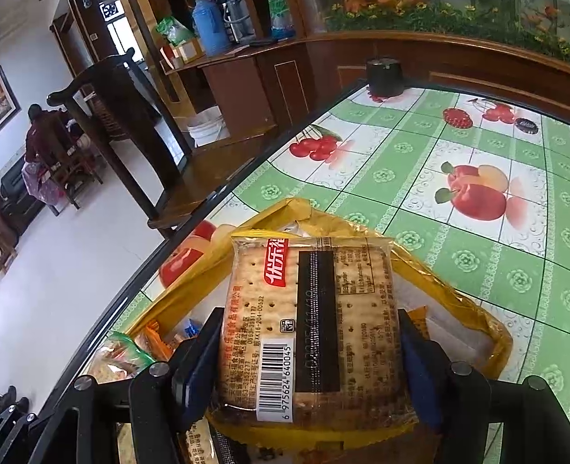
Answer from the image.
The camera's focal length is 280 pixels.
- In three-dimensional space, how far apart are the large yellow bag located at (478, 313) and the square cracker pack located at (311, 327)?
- The Euclidean distance from the large yellow bag located at (478, 313) to the square cracker pack located at (311, 327) measures 99 mm.
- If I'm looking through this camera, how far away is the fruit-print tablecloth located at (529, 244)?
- The distance from the camera to the fruit-print tablecloth located at (529, 244) is 167 mm.
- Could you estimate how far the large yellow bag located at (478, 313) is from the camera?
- The distance from the camera to the large yellow bag located at (478, 313) is 122 mm.
